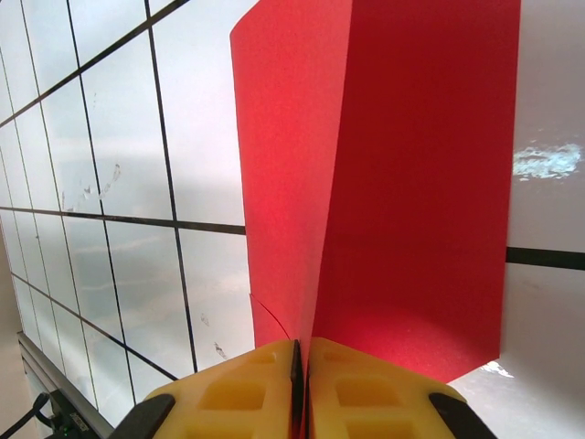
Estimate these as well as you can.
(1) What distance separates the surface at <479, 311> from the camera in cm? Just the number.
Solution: 9.1
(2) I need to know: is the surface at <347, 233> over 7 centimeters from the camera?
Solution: Yes.
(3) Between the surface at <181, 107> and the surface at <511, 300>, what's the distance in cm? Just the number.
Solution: 15.2
